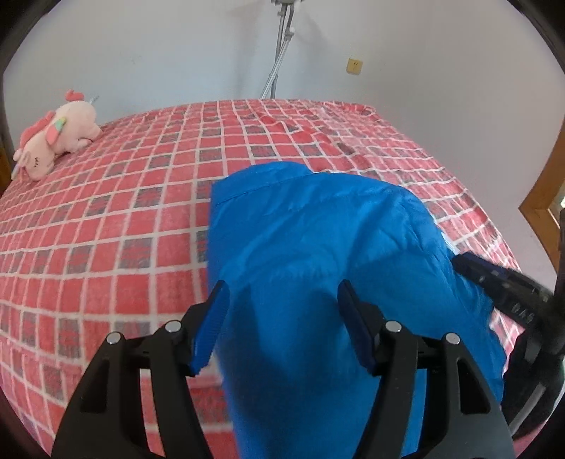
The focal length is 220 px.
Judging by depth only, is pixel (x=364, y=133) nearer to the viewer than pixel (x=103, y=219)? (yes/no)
No.

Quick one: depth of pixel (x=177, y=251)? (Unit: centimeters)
Approx. 21.5cm.

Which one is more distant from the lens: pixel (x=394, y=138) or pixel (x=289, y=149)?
Pixel (x=394, y=138).

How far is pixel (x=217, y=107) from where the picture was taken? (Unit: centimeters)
Approx. 54.0cm.

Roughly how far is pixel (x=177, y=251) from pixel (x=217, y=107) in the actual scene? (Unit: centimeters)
Approx. 50.6cm.

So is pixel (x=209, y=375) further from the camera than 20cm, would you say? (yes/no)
No.

